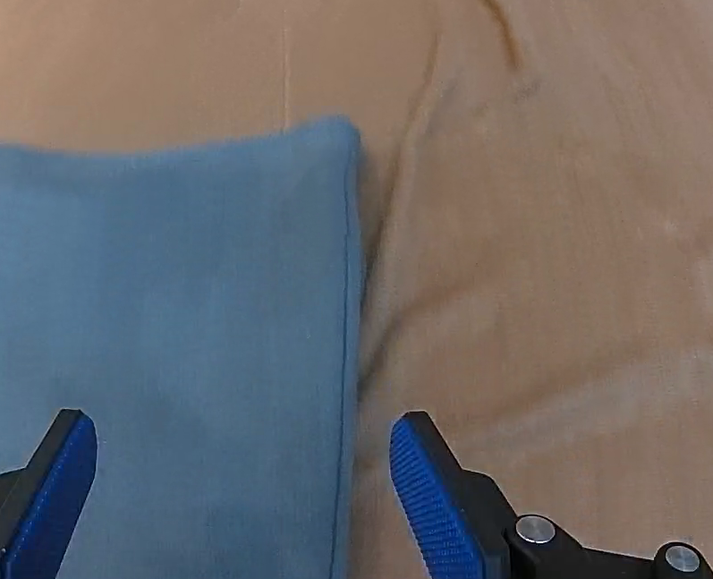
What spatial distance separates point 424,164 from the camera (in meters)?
0.232

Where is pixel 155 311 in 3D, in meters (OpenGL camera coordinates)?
(-0.068, -0.008, -0.188)

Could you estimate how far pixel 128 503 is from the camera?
155 millimetres

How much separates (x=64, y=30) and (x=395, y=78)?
206 millimetres

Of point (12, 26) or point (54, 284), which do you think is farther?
point (12, 26)

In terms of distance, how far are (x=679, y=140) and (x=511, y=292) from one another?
0.130 meters

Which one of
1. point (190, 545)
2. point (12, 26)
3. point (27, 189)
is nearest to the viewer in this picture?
point (190, 545)

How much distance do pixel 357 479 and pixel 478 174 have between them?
13.0 centimetres

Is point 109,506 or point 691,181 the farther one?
point 691,181

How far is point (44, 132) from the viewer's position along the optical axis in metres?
0.254

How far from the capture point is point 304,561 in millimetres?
150

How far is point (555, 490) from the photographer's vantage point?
0.564 ft

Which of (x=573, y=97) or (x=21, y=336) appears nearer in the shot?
(x=21, y=336)

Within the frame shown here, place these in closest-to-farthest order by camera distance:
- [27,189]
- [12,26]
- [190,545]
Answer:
[190,545] → [27,189] → [12,26]

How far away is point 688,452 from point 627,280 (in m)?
0.069

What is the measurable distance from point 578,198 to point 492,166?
3.8 cm

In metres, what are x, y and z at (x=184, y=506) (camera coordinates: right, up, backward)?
(-0.049, -0.065, -0.156)

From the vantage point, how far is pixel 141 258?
0.649ft

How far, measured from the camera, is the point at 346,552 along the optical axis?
0.502 ft

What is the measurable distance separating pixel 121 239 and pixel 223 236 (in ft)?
0.129

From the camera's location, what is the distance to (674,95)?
254 mm

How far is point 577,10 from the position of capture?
28.3cm

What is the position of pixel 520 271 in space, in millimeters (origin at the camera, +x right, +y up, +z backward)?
(61, 6, -207)
